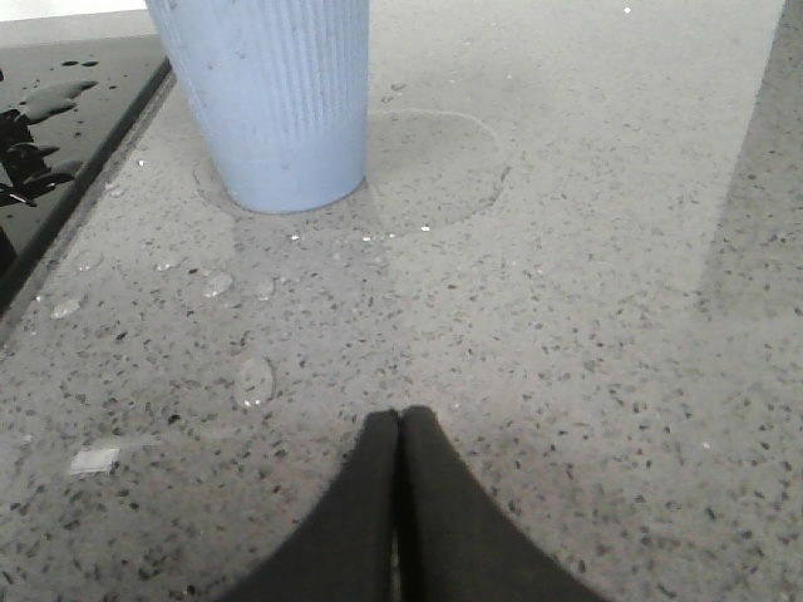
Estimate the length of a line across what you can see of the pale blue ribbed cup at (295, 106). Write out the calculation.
True size ≈ 6.1 cm
Edge pixels: (191, 106), (366, 106)
Size in pixels = 366 - 191 = 175 px
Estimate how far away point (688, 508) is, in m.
0.135
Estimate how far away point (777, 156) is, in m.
0.254
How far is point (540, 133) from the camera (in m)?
0.281
